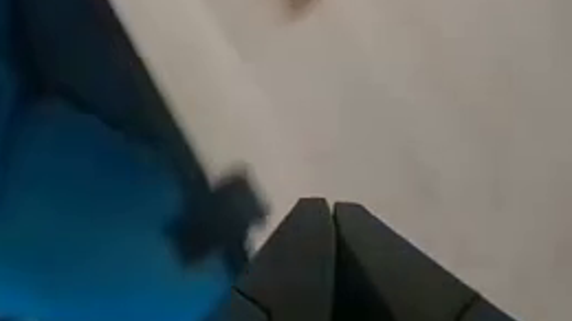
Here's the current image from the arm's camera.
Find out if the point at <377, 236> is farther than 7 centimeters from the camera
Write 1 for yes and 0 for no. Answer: 1
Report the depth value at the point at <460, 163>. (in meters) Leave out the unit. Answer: 0.239
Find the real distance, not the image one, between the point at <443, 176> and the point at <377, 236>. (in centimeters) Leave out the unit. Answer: 15.8
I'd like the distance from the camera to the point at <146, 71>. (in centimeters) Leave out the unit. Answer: 30.5
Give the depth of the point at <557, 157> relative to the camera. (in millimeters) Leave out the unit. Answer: 221
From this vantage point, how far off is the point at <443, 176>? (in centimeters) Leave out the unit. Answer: 24.4
